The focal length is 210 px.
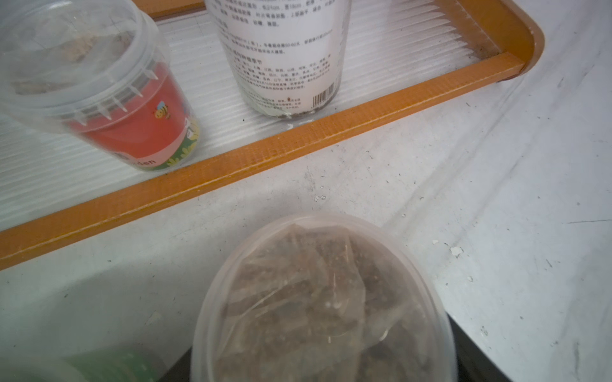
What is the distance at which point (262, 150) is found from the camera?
5.68 inches

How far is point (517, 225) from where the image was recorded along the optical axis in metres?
0.157

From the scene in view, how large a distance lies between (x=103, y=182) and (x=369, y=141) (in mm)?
194

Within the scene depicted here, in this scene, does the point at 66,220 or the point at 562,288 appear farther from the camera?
the point at 562,288

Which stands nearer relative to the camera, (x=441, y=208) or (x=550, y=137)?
(x=441, y=208)

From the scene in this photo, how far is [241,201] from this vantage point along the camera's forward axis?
0.151m

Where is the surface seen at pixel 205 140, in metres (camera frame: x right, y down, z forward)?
(-0.082, -0.036, 0.161)

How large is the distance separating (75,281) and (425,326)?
192mm

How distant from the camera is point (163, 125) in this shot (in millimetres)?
116

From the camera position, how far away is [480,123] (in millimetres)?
182

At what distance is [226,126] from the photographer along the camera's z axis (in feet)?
0.542

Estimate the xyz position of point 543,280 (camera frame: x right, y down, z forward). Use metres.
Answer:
(0.157, 0.057, 0.147)

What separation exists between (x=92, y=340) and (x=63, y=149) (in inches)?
4.91

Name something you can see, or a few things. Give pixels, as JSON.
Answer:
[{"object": "clear cup", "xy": [324, 291]}]

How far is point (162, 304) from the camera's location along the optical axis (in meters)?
0.130

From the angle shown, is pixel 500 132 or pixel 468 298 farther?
pixel 500 132

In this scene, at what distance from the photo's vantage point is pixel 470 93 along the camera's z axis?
19.2cm

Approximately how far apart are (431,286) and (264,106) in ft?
0.507
